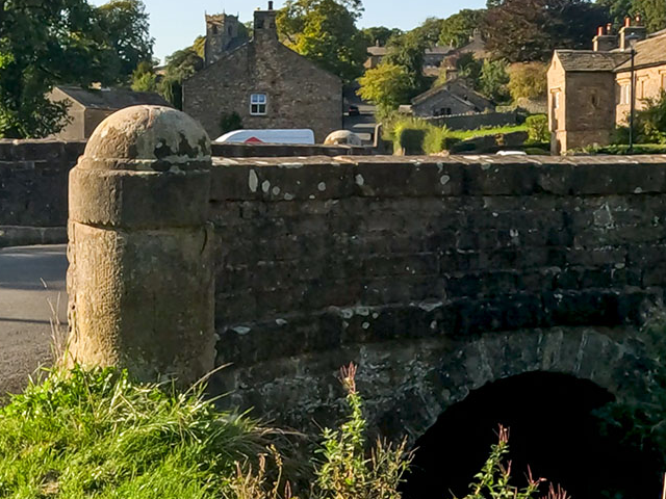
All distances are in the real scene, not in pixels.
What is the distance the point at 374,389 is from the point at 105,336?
2.06 m

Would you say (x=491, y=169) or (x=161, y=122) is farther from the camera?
(x=491, y=169)

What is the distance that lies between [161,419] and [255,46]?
4280 centimetres

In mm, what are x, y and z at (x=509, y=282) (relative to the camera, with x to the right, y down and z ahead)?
(1205, 223, 6702)

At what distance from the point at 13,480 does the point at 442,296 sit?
3324 millimetres

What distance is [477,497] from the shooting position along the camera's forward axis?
464 cm

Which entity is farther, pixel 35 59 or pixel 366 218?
pixel 35 59

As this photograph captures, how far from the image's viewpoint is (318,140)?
1789 inches

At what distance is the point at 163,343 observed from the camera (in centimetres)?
501

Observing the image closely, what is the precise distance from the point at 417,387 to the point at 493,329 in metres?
0.67

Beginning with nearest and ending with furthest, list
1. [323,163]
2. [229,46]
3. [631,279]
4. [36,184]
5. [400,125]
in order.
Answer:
[323,163]
[631,279]
[36,184]
[400,125]
[229,46]

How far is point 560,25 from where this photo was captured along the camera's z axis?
70491 millimetres

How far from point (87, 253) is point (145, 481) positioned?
4.94 feet

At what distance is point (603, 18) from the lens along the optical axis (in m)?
71.4

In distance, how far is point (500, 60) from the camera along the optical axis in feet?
238

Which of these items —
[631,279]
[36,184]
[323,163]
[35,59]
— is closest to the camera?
[323,163]

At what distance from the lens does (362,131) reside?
2295 inches

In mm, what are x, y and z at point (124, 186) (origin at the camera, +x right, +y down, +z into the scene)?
(-1052, -317, 4856)

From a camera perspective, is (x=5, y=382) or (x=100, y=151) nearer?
(x=100, y=151)

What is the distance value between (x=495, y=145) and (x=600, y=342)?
42.3m

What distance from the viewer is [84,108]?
1742 inches

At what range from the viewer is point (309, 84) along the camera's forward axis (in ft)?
151

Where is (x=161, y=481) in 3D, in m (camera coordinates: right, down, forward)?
(-0.71, 0.96, 4.01)
